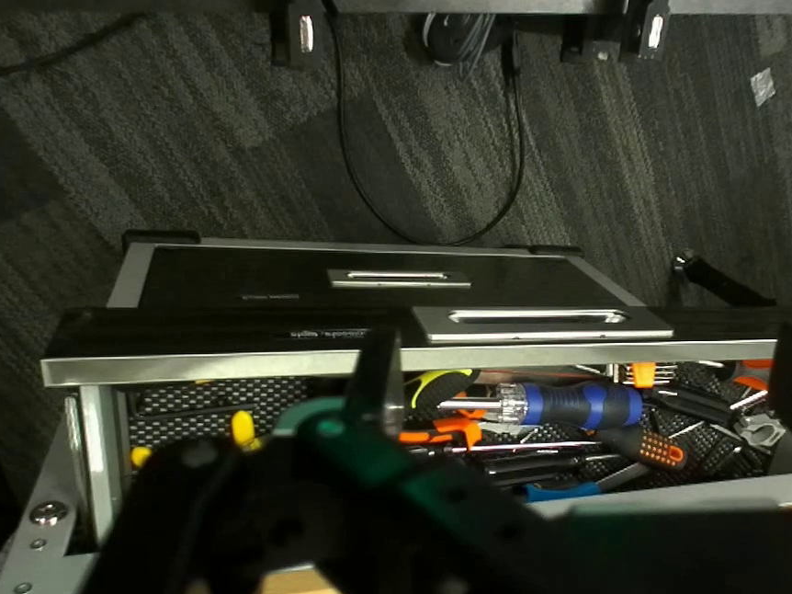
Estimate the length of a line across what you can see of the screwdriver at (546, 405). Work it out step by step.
Actual span ~ 24.1 cm
Opposite edges: (438, 405), (641, 405)
Span in the image = 641 - 438 = 203 px
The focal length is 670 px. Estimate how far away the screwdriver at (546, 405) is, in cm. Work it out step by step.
Distance = focal length * actual span / span in the image = 670 * 24.1 / 203 = 79.5 cm
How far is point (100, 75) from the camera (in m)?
1.235
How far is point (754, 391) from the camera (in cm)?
87.0
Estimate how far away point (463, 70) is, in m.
1.493
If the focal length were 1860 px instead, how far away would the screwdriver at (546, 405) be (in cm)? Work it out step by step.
Distance = focal length * actual span / span in the image = 1860 * 24.1 / 203 = 220.8 cm
